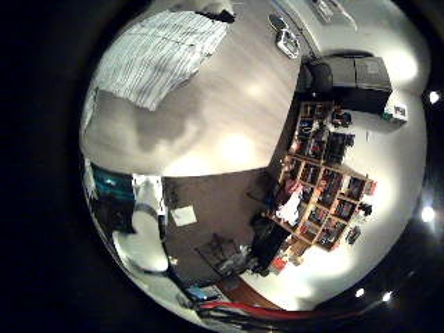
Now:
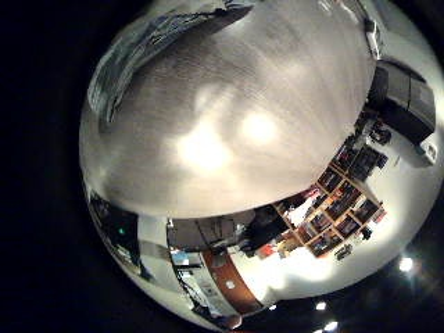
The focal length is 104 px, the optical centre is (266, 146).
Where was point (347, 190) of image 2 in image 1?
[330, 177]
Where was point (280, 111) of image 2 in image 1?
[214, 106]
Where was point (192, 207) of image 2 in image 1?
[177, 164]
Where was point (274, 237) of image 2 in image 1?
[279, 247]
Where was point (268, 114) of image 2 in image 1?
[209, 107]
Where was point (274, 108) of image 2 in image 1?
[211, 105]
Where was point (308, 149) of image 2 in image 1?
[243, 126]
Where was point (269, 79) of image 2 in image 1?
[206, 94]
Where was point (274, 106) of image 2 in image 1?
[210, 104]
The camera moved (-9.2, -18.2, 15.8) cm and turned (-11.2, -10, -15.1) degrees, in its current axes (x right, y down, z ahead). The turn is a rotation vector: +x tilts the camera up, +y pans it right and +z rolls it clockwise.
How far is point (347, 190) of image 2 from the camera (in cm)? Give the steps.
In image 1: (330, 177)
Lens distortion: too large to triangulate
Estimated depth: about 139.4 cm
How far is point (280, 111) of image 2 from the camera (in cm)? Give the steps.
In image 1: (214, 106)
Lens distortion: too large to triangulate
Estimated depth: about 14.6 cm
